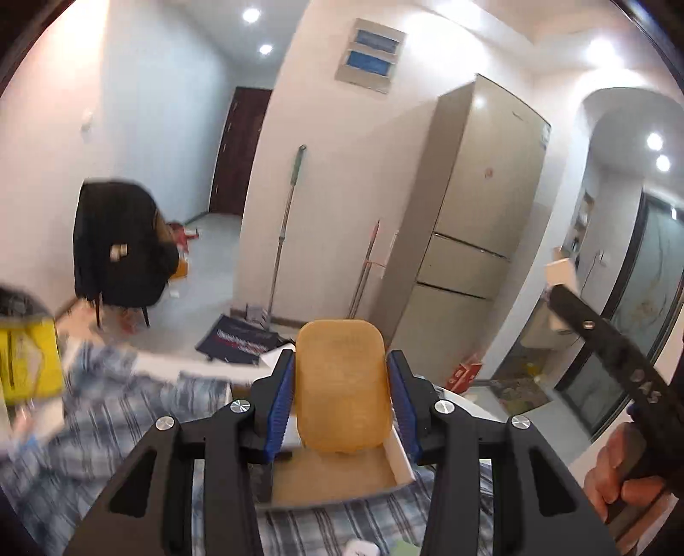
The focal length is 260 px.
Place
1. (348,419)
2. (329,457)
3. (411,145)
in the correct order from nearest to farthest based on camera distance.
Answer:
(348,419) < (329,457) < (411,145)

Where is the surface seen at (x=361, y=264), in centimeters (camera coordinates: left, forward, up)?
(-12.5, 167.2, 15.7)

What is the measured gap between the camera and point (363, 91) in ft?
3.956

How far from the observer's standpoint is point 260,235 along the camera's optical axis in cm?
152.2

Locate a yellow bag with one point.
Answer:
(26, 364)

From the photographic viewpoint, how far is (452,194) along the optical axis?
1040 millimetres

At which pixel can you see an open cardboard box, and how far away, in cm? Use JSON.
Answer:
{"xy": [338, 475], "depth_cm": 30.3}

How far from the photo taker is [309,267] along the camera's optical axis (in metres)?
1.642

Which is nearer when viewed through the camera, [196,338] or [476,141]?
[476,141]

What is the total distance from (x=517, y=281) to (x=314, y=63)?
182.7cm

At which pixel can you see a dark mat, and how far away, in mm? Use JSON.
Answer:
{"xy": [240, 342], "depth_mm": 1515}

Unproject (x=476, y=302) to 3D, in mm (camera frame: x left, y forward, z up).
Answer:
(-728, 1299, -73)

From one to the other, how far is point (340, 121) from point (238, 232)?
257.6 cm

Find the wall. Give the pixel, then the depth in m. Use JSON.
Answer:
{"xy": [322, 224], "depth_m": 1.539}

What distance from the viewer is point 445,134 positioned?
1.097 metres

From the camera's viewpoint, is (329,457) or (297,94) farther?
(297,94)

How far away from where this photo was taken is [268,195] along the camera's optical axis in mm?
1429

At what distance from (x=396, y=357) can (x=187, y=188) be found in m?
3.676

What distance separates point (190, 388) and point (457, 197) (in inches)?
46.17

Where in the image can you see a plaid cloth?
(128, 411)

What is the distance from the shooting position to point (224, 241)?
2993 mm

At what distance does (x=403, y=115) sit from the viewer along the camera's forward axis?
1.283 metres
